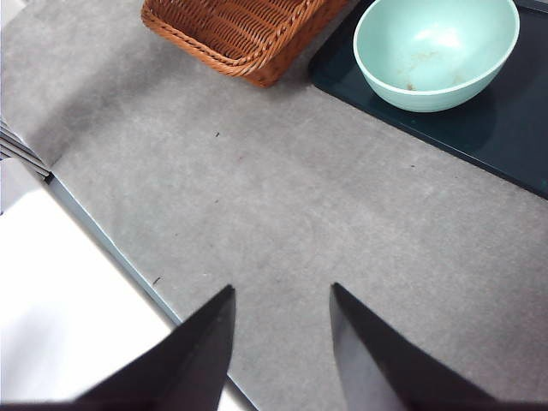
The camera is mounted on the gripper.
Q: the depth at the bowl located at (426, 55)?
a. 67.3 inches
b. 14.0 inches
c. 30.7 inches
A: b
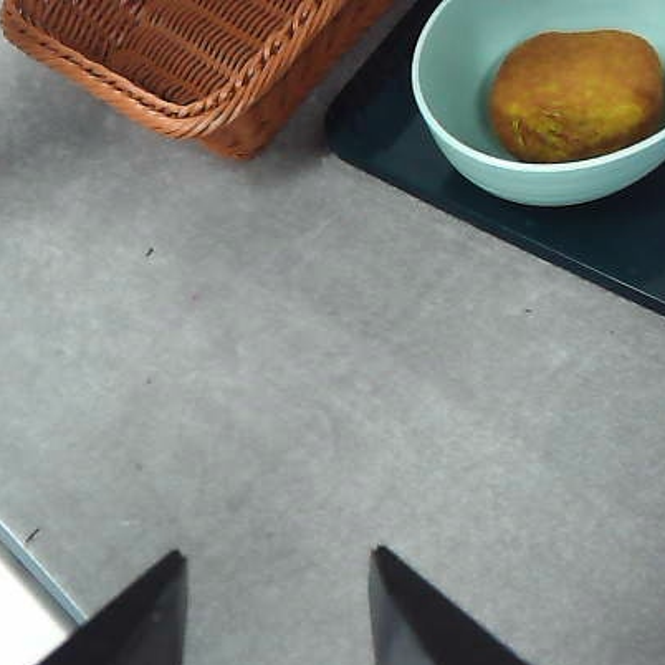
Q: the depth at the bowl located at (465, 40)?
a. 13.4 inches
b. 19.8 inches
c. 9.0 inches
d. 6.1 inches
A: a
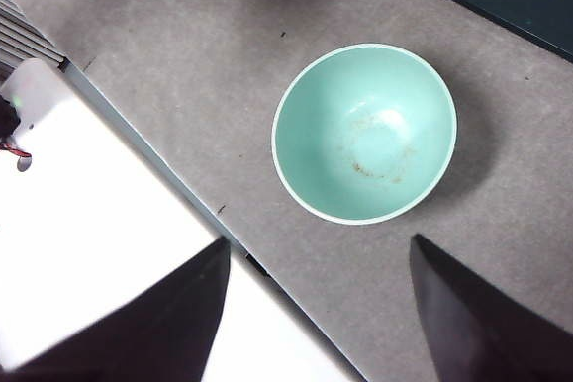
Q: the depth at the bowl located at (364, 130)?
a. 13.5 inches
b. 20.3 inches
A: a
